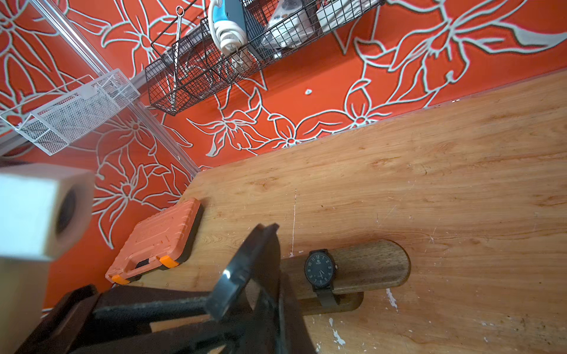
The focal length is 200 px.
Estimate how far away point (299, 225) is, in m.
0.396
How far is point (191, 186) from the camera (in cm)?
68.3
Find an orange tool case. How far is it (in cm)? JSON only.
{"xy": [158, 245], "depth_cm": 47.1}
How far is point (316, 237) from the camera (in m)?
0.363
